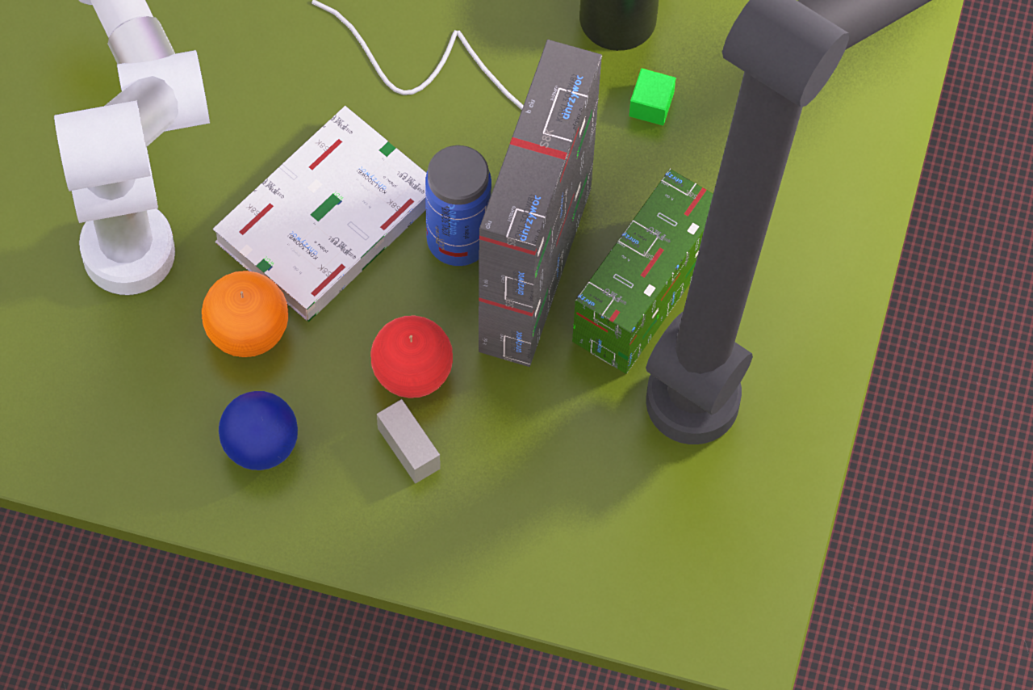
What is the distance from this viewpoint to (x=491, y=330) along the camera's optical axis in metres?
2.864

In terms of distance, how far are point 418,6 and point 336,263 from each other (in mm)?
317

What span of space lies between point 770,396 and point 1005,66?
1140 mm

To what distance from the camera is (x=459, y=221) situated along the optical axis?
286.3 cm

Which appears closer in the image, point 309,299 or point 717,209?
point 717,209

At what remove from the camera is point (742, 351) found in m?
2.792

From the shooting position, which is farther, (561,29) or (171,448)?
(561,29)

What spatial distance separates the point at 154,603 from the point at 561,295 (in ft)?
2.835

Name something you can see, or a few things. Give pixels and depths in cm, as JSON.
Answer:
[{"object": "box", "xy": [643, 273], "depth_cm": 284.9}, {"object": "book", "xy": [325, 212], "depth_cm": 294.6}]

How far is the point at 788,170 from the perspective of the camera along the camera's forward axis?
3.006 m

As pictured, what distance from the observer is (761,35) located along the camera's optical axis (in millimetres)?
2343

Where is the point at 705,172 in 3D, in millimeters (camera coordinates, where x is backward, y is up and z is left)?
(-3003, 172, -188)

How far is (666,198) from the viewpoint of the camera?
9.456ft

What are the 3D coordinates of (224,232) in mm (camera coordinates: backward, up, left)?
(-2936, 110, 284)

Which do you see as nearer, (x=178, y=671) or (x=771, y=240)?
(x=771, y=240)

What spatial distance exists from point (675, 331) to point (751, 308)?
0.175m

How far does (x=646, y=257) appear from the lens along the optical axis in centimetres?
285.6

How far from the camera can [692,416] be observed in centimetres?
285.5
